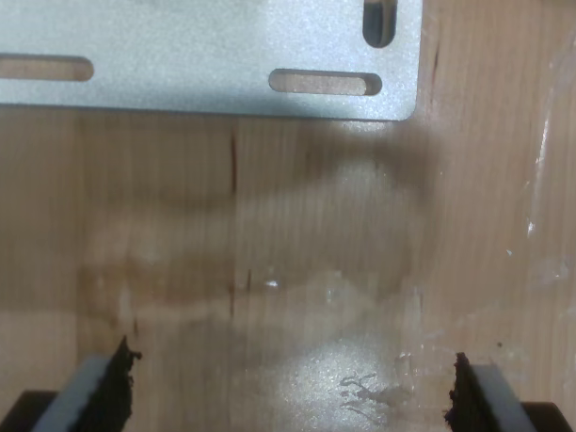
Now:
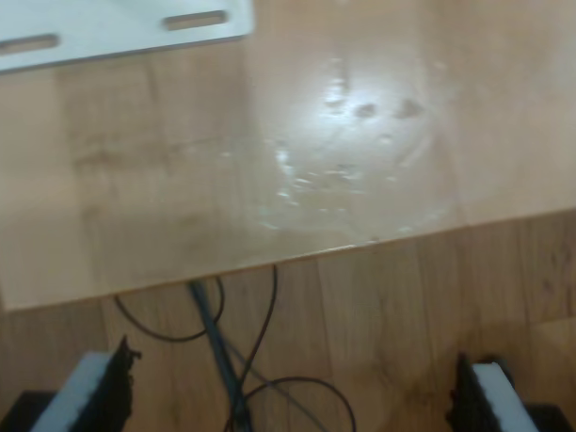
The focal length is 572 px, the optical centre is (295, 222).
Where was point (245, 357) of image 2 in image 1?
hidden
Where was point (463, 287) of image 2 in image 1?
hidden
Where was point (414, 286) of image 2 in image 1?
hidden
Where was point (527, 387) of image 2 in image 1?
out of view
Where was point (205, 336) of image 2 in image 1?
hidden
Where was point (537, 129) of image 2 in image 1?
out of view
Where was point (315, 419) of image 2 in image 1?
out of view
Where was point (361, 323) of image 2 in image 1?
hidden
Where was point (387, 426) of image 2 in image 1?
out of view
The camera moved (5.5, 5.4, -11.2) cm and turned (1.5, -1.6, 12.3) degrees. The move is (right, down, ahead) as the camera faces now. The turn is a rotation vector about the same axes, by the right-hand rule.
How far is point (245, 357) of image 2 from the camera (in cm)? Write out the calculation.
In image 1: hidden, so can't triangulate
Depth ≈ 108.9 cm
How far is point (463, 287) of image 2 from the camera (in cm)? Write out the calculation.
In image 1: hidden, so can't triangulate
Depth ≈ 111.8 cm
